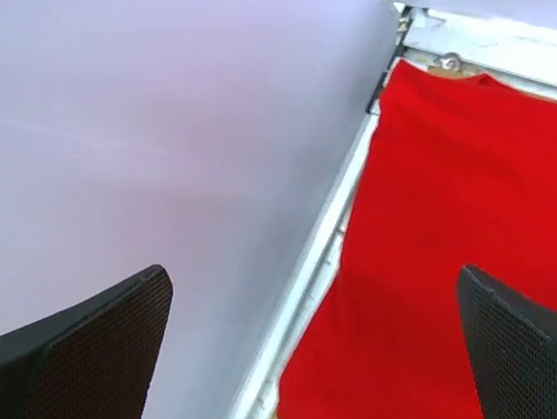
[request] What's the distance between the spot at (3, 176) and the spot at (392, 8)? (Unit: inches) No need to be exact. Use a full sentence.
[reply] Between the spot at (3, 176) and the spot at (392, 8), the distance is 9in.
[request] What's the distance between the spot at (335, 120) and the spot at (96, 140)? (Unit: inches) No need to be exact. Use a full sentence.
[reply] Between the spot at (335, 120) and the spot at (96, 140), the distance is 6in.
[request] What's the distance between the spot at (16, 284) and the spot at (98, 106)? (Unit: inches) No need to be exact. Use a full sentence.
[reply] Between the spot at (16, 284) and the spot at (98, 106), the distance is 3in.
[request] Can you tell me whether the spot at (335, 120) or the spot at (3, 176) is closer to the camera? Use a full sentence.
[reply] Between the spot at (335, 120) and the spot at (3, 176), the one that comes first in depth is the spot at (3, 176).
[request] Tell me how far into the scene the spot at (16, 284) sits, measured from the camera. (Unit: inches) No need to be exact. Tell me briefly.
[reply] The spot at (16, 284) sits 8in from the camera.
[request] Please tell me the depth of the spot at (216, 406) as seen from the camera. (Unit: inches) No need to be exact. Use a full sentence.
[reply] Relative to the camera, the spot at (216, 406) sits at a depth of 12in.
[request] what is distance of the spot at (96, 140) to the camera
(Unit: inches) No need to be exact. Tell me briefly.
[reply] The spot at (96, 140) sits 8in from the camera.
